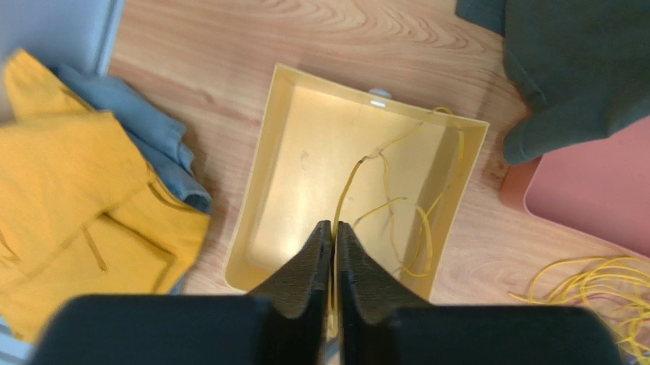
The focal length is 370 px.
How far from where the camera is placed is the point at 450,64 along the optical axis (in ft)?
1.162

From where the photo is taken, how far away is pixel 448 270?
14.40 inches

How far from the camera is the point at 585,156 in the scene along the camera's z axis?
1.135ft

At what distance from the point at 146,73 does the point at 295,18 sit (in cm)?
16.5

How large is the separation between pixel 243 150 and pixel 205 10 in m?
0.146

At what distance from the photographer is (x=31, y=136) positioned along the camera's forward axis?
0.321 metres

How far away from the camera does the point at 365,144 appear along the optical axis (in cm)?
36.4

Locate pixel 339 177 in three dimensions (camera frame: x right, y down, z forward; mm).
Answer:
(14, -5, 369)

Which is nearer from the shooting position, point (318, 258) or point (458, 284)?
point (318, 258)

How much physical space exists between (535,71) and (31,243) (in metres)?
0.480

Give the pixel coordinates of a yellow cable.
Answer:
(363, 157)

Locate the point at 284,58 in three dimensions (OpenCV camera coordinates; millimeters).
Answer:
(-40, -124, 369)

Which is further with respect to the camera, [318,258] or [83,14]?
[83,14]

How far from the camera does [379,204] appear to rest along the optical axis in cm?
36.8

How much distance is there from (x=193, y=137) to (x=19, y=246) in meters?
0.191

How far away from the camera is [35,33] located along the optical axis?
364 mm

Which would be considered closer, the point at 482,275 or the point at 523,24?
the point at 523,24

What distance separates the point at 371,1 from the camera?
0.358 m
